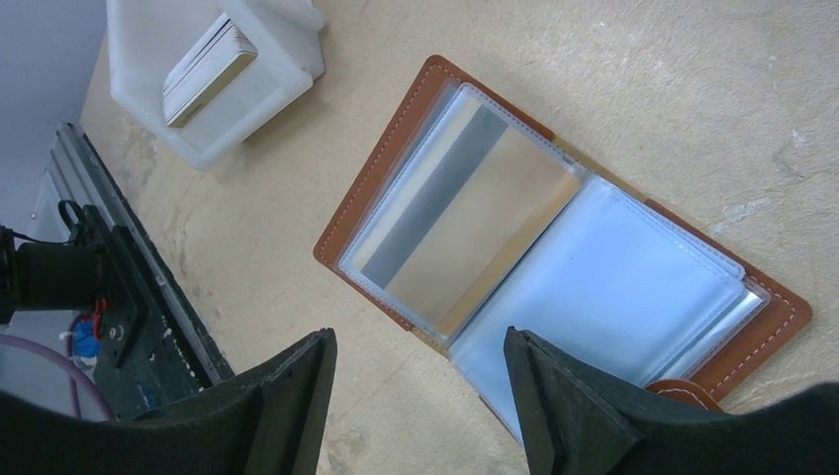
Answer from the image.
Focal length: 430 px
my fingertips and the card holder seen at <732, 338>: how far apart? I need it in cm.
9.7 centimetres
